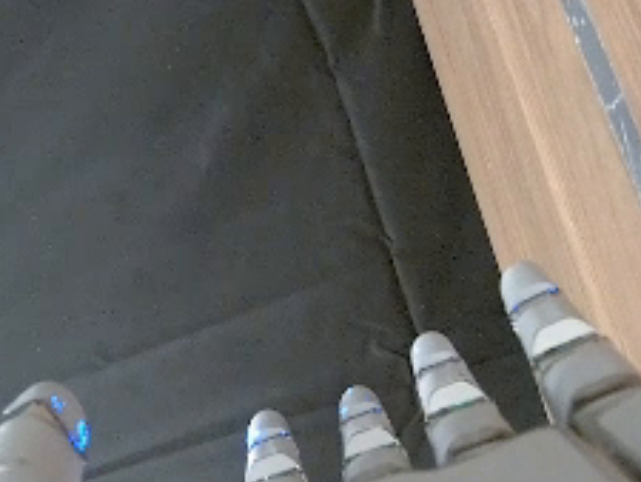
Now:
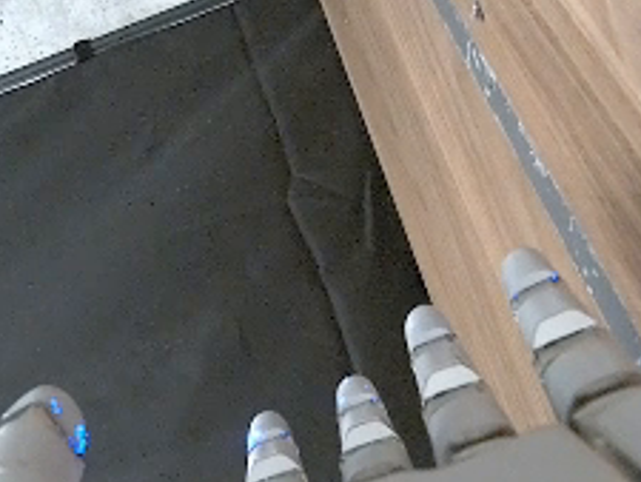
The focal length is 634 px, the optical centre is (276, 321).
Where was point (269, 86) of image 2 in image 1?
out of view
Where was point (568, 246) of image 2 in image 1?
[563, 8]
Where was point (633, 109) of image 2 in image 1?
out of view
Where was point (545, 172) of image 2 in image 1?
out of view
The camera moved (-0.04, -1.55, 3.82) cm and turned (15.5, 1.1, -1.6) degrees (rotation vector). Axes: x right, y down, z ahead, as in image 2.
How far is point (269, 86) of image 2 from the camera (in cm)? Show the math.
Match in image 1: out of view, so can't triangulate
Depth ≈ 77.8 cm
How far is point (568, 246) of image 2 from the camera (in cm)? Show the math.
Match in image 1: (563, 8)
Lens distortion: small, but non-square pixels can throw off triangulation
Depth ≈ 28.4 cm
